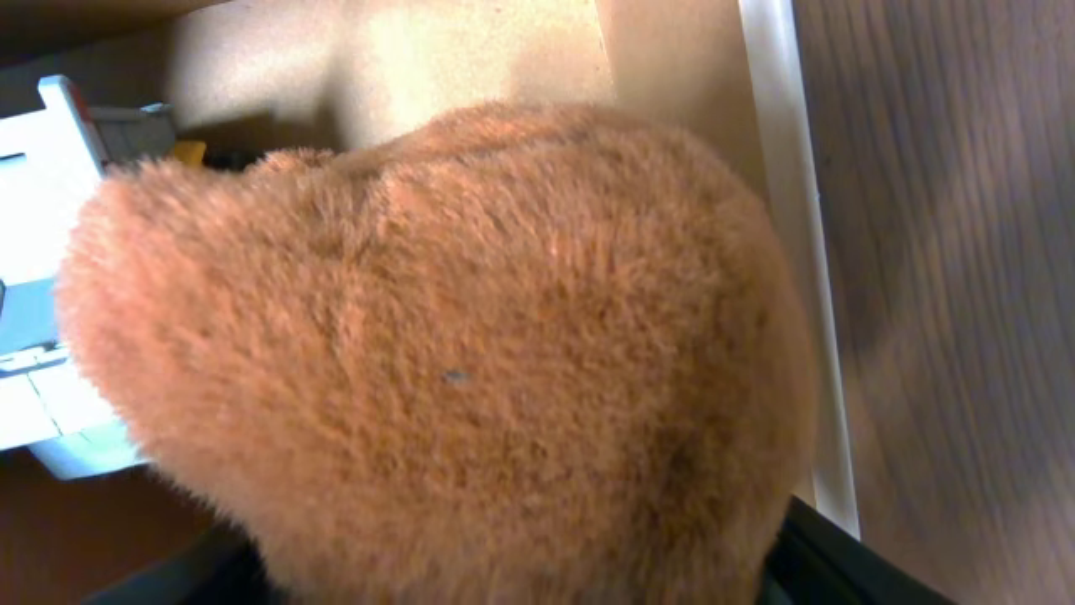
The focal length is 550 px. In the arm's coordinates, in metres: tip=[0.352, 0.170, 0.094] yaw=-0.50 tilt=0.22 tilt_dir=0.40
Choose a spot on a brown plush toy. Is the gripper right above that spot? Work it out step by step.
Brown plush toy: pixel (439, 341)
Spot straight below the gripper: (493, 322)
Error right in the picture ≈ -0.013 m
Error up in the picture ≈ 0.037 m (measured in the arm's xy plane; from this camera angle, the point appears below the landing spot)
Picture right, in the arm's axes = (cos(yaw), sin(yaw)) = (cos(-0.50), sin(-0.50)) = (0.878, -0.479)
Picture up, in the arm's axes = (-sin(yaw), cos(yaw)) = (0.479, 0.878)
Move = error right · picture right + error up · picture up = -0.013 · (0.878, -0.479) + 0.037 · (0.479, 0.878) = (0.006, 0.039) m
Target = tip + move = (0.352, 0.170) + (0.006, 0.039) = (0.358, 0.209) m
Distance to move = √(0.006² + 0.039²) = 0.039 m
Lined up (within 0.02 m)? 0.039 ≥ 0.02, so no
